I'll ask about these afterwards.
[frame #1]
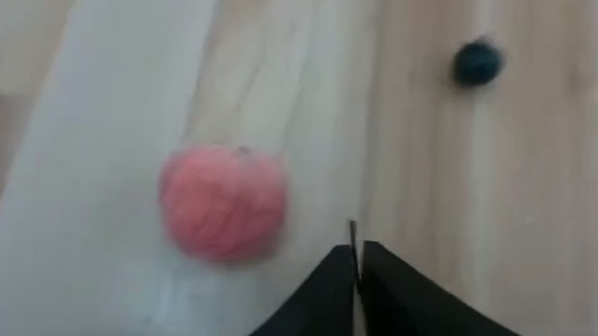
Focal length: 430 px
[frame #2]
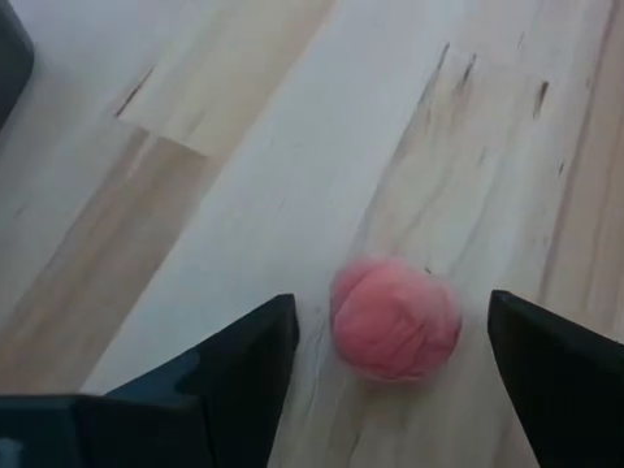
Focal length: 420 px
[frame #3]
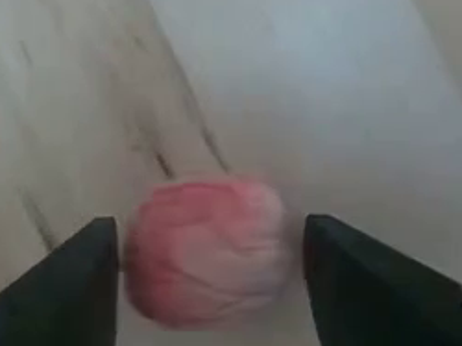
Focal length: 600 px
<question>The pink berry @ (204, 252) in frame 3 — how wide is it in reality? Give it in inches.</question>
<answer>1.0</answer>
